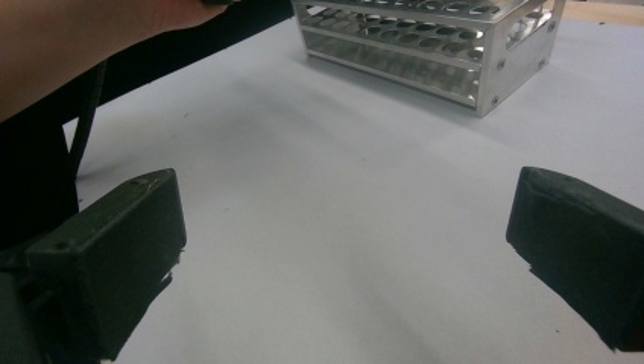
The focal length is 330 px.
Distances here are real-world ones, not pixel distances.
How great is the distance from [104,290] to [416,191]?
7.57 inches

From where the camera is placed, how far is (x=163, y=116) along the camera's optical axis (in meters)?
0.39

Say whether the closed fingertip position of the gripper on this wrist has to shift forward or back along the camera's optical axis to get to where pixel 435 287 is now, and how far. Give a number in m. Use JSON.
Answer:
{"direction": "forward", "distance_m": 0.060}

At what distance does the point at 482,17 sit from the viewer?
8.65 inches

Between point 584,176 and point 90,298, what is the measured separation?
9.73 inches

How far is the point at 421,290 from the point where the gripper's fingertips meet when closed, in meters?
0.09

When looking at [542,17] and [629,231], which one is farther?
[542,17]

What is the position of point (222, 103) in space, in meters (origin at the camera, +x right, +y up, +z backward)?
(-0.113, 0.089, -0.377)

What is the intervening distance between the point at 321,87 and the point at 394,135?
121 mm

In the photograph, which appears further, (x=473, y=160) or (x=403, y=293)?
(x=473, y=160)

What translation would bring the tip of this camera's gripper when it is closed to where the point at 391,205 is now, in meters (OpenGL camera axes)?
(0.037, -0.009, -0.106)

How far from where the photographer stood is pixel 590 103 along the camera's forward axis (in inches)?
9.62

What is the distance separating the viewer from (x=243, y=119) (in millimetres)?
343

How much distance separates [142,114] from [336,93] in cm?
24.7

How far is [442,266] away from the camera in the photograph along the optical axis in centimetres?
18.0

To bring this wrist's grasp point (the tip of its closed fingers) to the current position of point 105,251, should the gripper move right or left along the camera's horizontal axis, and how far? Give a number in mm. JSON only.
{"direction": "left", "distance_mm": 49}

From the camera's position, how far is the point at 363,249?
0.20m

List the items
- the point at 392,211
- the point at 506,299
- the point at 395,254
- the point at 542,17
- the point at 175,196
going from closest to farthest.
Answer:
the point at 175,196 → the point at 506,299 → the point at 395,254 → the point at 392,211 → the point at 542,17

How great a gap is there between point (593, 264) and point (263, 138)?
273 millimetres

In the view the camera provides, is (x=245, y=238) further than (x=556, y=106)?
No

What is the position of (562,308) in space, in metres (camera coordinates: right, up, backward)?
(0.111, -0.059, -0.151)

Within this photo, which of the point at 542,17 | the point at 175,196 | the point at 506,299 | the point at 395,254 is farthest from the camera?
the point at 542,17

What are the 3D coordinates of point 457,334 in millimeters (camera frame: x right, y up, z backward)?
(64, -72, -154)

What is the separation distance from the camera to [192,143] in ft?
1.09

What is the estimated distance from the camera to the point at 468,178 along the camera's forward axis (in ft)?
0.72

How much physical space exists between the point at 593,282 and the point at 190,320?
0.19 metres

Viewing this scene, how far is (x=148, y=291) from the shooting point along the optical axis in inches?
2.87
